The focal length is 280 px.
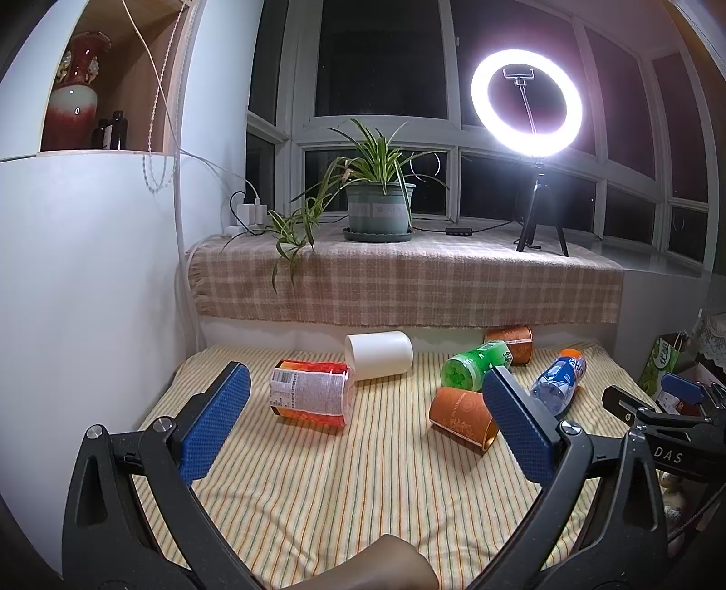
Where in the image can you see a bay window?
(386,59)

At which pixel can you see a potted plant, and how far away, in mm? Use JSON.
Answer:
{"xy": [379, 200], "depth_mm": 542}

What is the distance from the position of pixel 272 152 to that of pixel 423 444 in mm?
1221

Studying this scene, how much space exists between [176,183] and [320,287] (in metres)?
0.374

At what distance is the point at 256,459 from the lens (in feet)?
0.911

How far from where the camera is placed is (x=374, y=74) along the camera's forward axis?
1020 millimetres

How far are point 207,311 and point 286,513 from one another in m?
0.450

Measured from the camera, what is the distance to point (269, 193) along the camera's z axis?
115.9 cm

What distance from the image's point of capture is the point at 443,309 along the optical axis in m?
0.495

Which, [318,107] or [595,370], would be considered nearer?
[595,370]

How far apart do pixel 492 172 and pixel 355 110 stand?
0.703 m

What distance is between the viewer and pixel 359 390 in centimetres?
43.0

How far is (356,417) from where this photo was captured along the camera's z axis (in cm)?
36.9

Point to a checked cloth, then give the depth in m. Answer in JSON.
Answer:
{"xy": [409, 286], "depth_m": 0.486}

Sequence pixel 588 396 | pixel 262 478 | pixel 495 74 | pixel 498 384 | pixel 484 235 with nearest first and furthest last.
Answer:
pixel 498 384
pixel 262 478
pixel 588 396
pixel 495 74
pixel 484 235

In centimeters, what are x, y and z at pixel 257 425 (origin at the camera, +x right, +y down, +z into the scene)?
(-14.9, 19.2, 33.6)

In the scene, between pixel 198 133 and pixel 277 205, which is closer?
pixel 198 133

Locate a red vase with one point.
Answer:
(75, 95)

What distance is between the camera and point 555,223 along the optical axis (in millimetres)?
500

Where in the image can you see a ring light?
(527,102)

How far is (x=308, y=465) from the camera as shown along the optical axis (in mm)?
280

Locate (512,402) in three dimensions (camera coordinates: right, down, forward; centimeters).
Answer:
(5.0, 3.8, 7.8)
